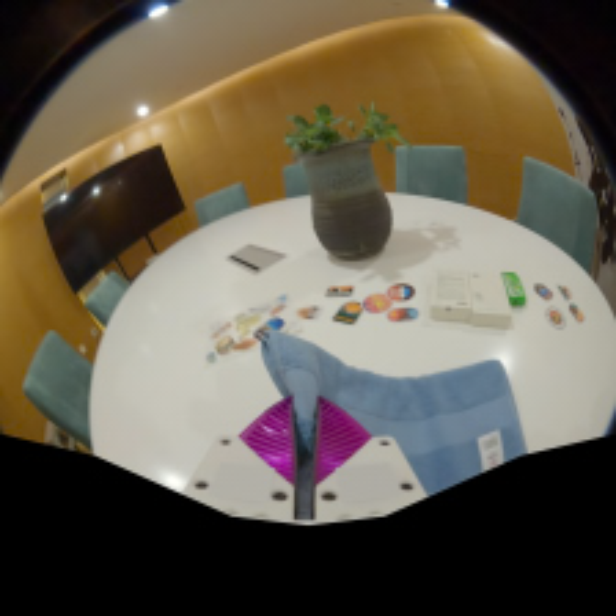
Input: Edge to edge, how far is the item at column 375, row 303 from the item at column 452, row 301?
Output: about 8.5cm
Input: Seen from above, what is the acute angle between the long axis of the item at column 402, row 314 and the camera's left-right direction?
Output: about 8 degrees
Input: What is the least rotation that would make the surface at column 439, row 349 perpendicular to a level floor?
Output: about 90 degrees
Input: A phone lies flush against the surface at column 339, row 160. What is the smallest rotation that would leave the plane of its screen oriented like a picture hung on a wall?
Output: about 9 degrees
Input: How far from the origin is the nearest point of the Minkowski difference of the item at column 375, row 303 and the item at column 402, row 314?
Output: about 1.7cm
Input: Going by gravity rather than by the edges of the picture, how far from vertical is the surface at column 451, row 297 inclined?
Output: about 89 degrees
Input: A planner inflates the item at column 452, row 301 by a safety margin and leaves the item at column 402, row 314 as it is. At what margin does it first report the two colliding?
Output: about 3.0cm
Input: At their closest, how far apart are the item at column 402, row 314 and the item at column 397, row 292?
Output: about 3.4cm
